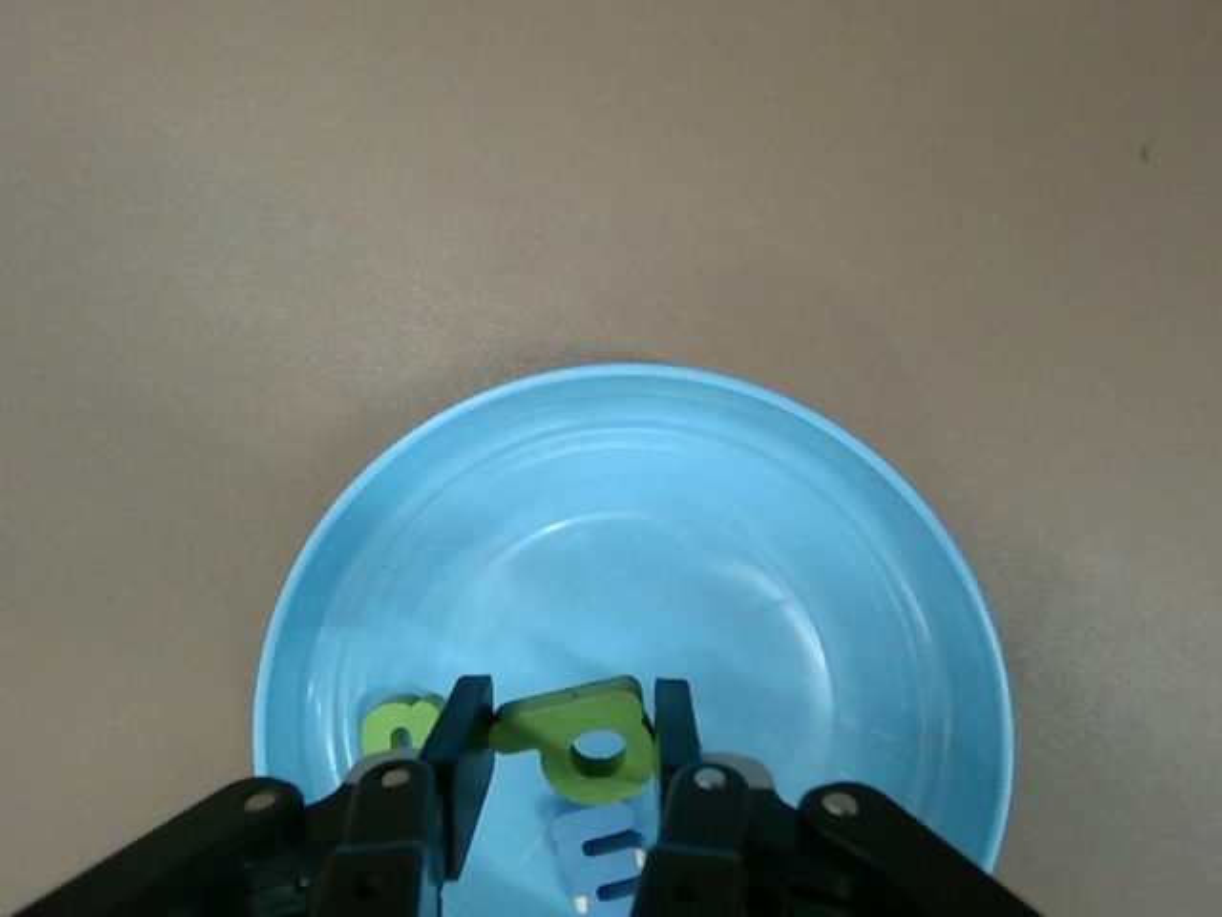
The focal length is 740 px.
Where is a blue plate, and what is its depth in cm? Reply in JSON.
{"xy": [587, 524], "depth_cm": 21.4}
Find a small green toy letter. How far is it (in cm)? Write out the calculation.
Pixel: (548, 725)
Opposite edges: (560, 690), (586, 804)
Apparent span = √((586 − 560)² + (804 − 690)²) = 117 px
Actual span ≈ 2.5 cm
Distance = focal length × actual span ÷ apparent span = 740 × 2.5 ÷ 117 = 15.8 cm
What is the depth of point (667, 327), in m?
0.22
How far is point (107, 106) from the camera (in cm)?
22.1
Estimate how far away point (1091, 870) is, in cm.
21.7
